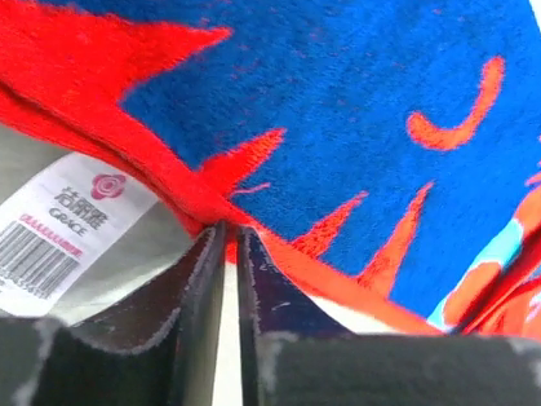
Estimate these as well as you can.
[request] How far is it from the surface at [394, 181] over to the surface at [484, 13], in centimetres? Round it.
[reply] Approximately 7 centimetres
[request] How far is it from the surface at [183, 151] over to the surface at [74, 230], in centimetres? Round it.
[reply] Approximately 4 centimetres
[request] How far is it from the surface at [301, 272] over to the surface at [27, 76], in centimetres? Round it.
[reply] Approximately 11 centimetres
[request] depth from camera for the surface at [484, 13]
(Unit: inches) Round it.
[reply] Approximately 7 inches
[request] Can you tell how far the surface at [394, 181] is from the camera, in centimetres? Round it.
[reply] Approximately 19 centimetres
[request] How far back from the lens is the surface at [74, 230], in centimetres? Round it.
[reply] Approximately 13 centimetres
